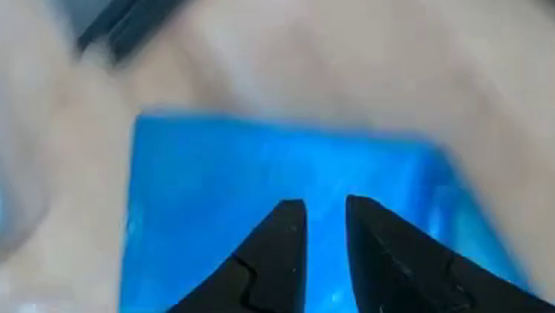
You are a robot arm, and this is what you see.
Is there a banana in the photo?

No, there is no banana in view.

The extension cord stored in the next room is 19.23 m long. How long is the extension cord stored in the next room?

The extension cord is 19.23 m long.

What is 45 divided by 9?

45 divided by 9 is 5.

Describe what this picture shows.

A blurry view from above shows two black gripper fingers over a shiny bright blue object on a pale surface, with a dark object near the top left and something pale or see-through at the left edge.

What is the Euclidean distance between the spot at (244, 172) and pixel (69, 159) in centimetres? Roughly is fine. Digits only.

18

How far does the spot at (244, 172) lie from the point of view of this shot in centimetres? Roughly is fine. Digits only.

27

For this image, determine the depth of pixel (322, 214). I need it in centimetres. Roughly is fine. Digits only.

25

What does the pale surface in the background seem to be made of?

It seems to be made of wood or a wood-look material.

